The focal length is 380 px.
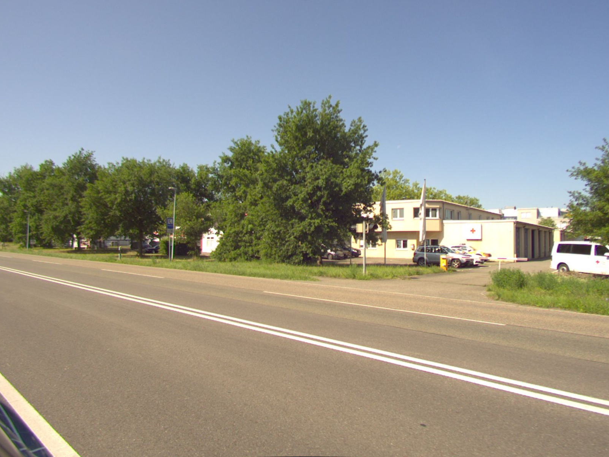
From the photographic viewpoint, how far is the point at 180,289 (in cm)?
1140

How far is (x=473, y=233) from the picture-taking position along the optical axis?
39669mm

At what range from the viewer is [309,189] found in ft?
73.4

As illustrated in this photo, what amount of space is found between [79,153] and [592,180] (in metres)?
60.6

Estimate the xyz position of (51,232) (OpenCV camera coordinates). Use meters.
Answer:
(-34.03, 0.48, 51.39)

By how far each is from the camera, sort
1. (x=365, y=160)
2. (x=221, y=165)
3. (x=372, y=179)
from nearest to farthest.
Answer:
1. (x=365, y=160)
2. (x=372, y=179)
3. (x=221, y=165)

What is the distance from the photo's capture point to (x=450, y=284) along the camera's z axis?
15530mm

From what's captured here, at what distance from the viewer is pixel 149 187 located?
39.7 meters

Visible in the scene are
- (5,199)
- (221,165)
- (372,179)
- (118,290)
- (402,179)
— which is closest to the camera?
(118,290)

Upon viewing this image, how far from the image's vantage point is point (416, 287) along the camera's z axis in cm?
1349

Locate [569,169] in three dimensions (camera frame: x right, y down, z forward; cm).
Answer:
(1160, -250, 1651)

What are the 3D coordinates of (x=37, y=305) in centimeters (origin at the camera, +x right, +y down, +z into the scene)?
(-583, 163, 834)

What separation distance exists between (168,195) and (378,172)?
24176mm

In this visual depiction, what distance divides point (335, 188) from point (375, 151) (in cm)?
422

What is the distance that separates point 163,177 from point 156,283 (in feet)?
99.0

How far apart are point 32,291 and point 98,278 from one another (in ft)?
12.9

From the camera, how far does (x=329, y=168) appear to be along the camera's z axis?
869 inches

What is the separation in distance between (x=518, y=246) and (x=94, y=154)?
192 feet

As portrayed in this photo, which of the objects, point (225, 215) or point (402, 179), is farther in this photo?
point (402, 179)

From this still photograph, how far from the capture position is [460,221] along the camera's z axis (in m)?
47.1

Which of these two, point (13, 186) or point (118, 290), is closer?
point (118, 290)

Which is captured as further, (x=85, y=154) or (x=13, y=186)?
(x=13, y=186)

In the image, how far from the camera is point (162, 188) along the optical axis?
1618 inches
